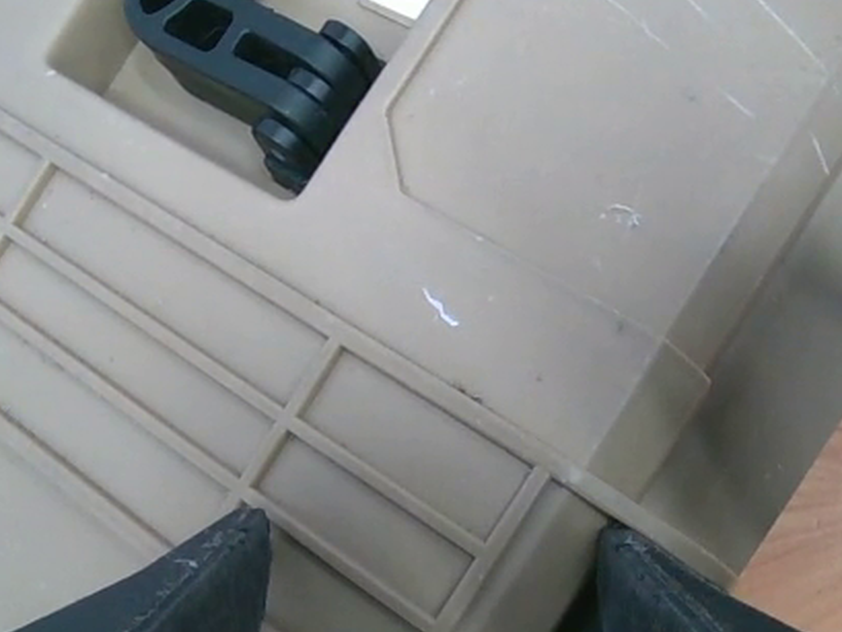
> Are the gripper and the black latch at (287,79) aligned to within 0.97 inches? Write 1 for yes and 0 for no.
0
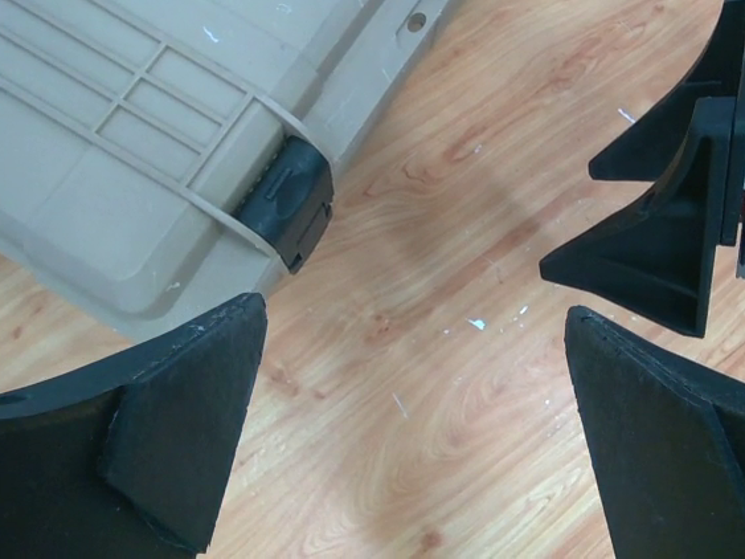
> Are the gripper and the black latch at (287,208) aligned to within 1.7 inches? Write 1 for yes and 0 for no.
0
